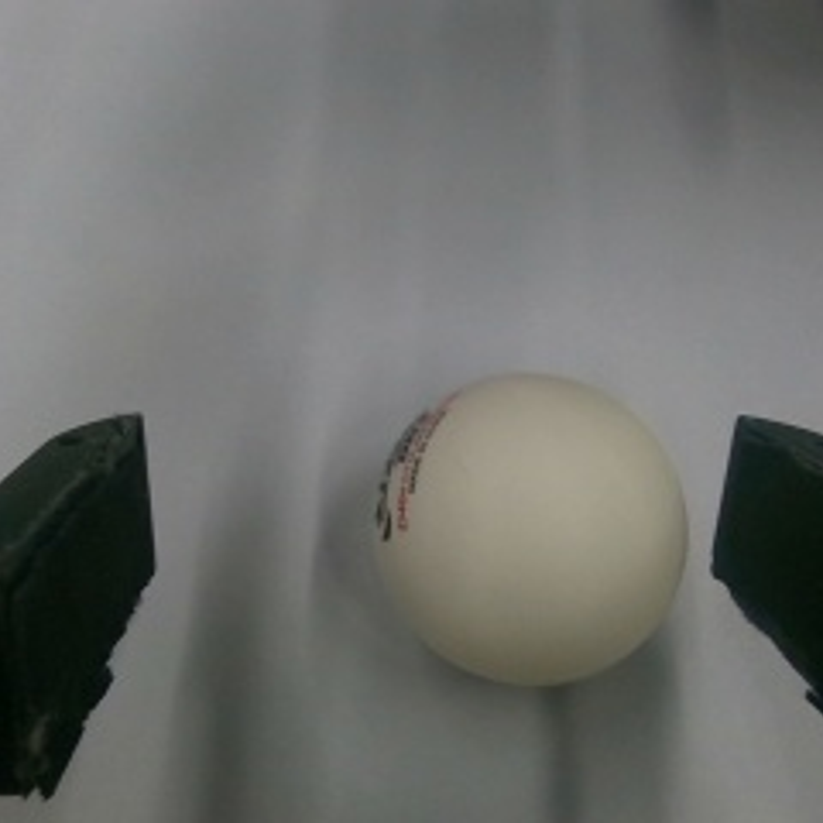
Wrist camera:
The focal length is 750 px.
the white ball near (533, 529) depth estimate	82 mm
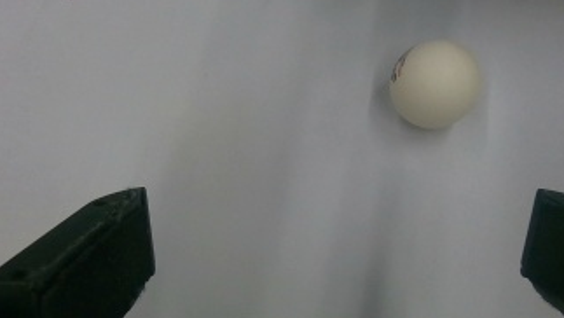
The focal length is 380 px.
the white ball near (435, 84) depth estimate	160 mm
